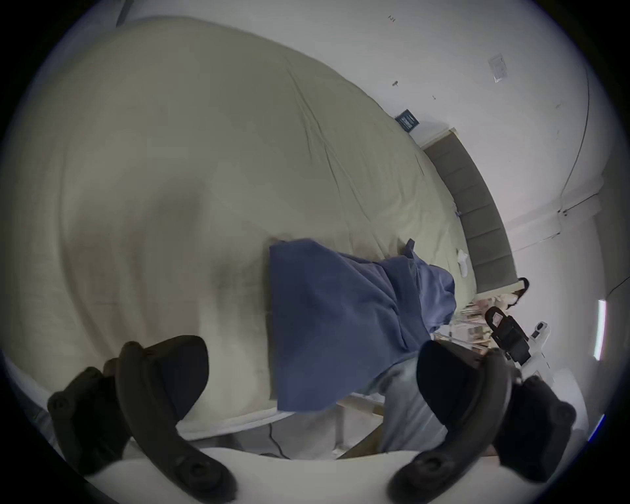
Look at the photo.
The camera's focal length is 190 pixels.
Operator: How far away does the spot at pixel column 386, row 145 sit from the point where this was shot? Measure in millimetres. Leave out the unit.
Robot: 502
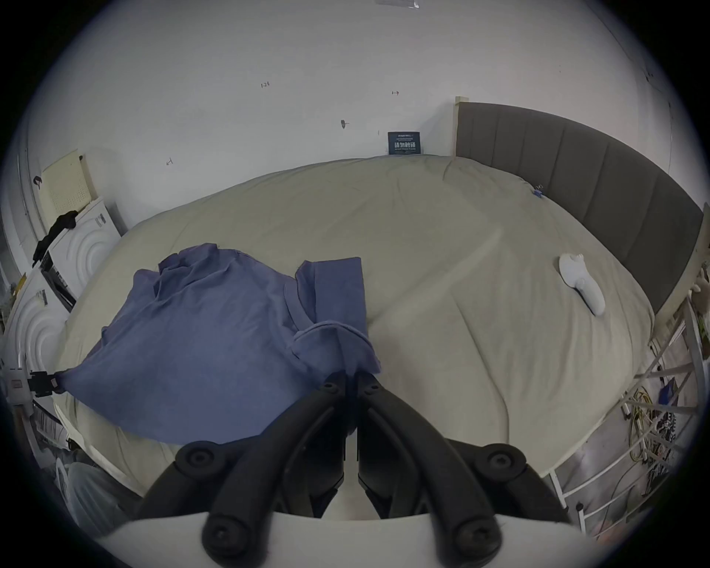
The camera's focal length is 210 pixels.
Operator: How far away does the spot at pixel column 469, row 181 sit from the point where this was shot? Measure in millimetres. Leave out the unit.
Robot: 544
